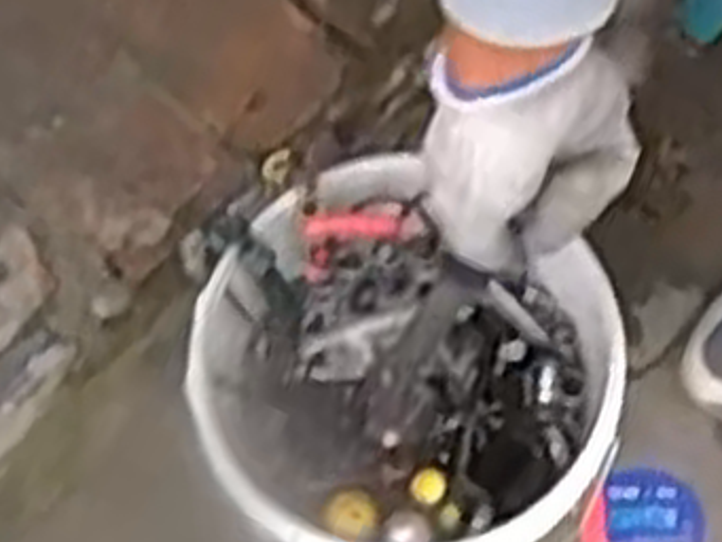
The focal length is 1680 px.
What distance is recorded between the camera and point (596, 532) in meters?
1.28

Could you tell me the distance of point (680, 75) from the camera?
4.458 feet

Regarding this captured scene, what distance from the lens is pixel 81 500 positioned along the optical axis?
129.6cm

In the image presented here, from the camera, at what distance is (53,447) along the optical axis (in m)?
1.31

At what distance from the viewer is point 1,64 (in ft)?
4.29

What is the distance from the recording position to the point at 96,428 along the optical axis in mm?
1317

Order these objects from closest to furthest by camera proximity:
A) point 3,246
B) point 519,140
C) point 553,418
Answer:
point 519,140 < point 553,418 < point 3,246

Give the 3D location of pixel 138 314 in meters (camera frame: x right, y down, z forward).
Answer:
(-0.165, 0.032, 1.282)

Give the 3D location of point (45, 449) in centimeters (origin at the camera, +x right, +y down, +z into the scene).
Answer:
(-23.7, 13.5, 130.9)

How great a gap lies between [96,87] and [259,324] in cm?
26.0

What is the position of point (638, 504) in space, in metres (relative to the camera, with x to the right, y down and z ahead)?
(0.212, 0.179, 1.280)

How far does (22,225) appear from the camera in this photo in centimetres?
125.4

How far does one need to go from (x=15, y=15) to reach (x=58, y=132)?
0.364ft

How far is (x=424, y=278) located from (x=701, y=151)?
270 mm

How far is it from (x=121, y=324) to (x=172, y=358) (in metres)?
0.07

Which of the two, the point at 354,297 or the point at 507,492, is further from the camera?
the point at 354,297

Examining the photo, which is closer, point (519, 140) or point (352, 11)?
point (519, 140)

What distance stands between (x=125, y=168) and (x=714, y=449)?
1.614 feet

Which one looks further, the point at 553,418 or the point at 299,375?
the point at 299,375

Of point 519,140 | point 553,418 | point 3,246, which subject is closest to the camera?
point 519,140

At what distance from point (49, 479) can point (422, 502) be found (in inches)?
15.67

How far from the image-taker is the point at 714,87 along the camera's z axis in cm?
135.9

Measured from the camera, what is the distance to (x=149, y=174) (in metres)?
1.26
